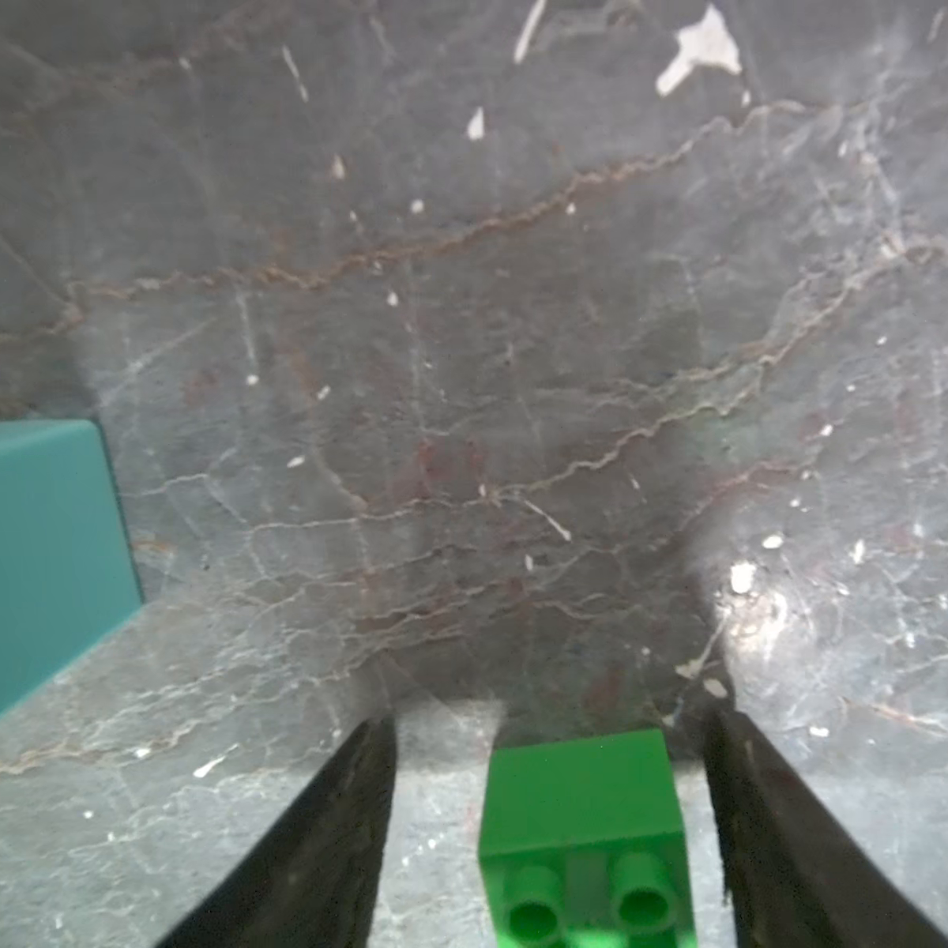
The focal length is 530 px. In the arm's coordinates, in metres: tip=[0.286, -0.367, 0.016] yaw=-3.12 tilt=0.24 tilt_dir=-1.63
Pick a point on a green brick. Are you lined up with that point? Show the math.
Green brick: pixel (581, 810)
Where the gripper would land: (551, 753)
Error right in the image ≈ 0.004 m
Error up in the image ≈ 0.002 m
Image right, in the arm's axes = (cos(yaw), sin(yaw)) = (cos(-3.12), sin(-3.12)) = (-1.000, -0.022)
Image up, in the arm's axes = (-sin(yaw), cos(yaw)) = (0.022, -1.000)
Move = error right * image right + error up * image up = 0.004 * (-1.000, -0.022) + 0.002 * (0.022, -1.000) = (-0.004, -0.002) m
Target = tip + move = (0.286, -0.367) + (-0.004, -0.002) = (0.282, -0.369) m
Distance to move = sqrt((-0.004)^2 + (-0.002)^2) = 0.004 m
Lined up (within 0.02 m)? 0.004 < 0.02, so yes
